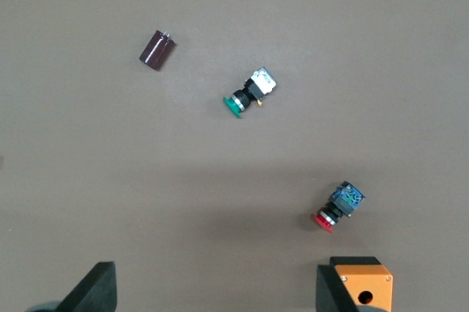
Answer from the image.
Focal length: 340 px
length estimate for the dark maroon component located at (160, 47): 53 mm
the dark maroon component located at (160, 47) physical width: 31 mm
measured depth of the dark maroon component located at (160, 47): 496 mm
